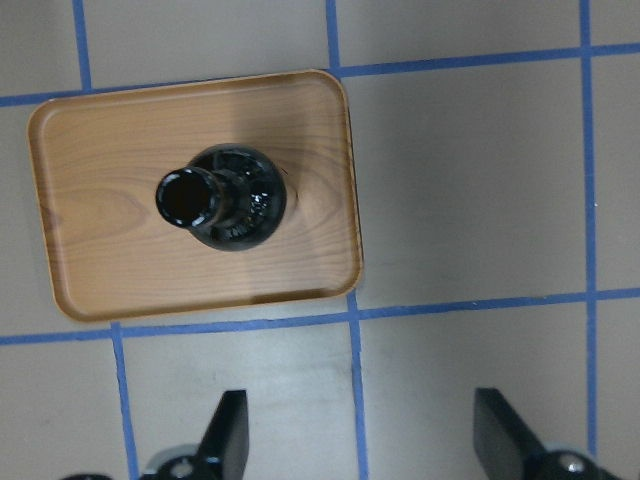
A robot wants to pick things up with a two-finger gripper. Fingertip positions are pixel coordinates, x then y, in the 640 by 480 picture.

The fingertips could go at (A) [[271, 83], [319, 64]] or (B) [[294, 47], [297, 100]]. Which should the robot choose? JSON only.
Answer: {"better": "B", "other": "slips"}

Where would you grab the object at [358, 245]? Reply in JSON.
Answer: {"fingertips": [[340, 178], [364, 176]]}

